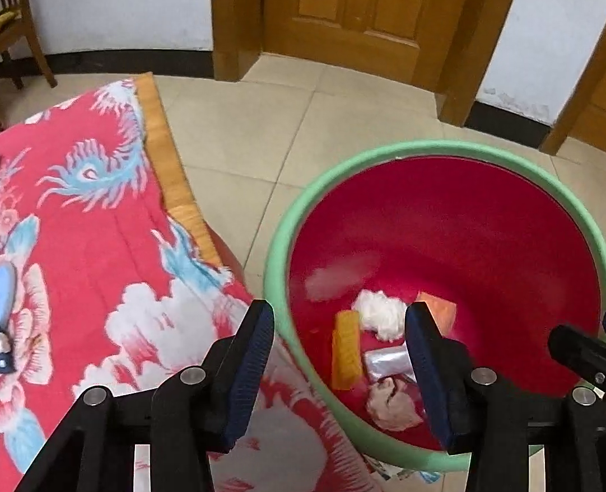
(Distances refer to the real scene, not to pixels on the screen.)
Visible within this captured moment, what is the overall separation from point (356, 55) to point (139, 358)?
55.63 inches

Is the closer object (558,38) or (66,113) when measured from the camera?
(66,113)

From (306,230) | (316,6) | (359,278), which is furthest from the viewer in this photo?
(316,6)

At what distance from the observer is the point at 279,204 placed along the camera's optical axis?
0.92 m

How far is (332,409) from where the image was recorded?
15.7 centimetres

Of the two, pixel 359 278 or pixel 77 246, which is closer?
pixel 77 246

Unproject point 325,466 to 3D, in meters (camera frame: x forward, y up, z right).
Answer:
(0.121, -0.091, 0.007)

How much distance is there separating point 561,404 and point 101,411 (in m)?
0.11

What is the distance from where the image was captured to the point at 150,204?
18.9 cm

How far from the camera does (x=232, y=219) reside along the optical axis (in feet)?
2.89

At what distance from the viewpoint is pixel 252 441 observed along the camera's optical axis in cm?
12.6

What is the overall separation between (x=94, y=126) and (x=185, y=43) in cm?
117.9

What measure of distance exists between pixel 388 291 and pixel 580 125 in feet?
4.89

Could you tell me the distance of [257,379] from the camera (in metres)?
0.10

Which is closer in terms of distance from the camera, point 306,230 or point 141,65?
point 306,230

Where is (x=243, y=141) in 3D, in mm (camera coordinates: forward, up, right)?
(1041, 322, -192)

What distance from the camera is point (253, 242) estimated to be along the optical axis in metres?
0.85

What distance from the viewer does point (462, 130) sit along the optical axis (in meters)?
1.14

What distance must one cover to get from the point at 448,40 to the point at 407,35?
6.52 inches

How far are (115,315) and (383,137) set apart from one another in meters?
1.07

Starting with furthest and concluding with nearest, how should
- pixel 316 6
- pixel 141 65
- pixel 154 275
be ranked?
1. pixel 141 65
2. pixel 316 6
3. pixel 154 275

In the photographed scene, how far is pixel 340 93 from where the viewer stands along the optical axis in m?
1.21

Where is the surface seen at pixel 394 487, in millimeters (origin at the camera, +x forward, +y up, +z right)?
(538, -478, 161)
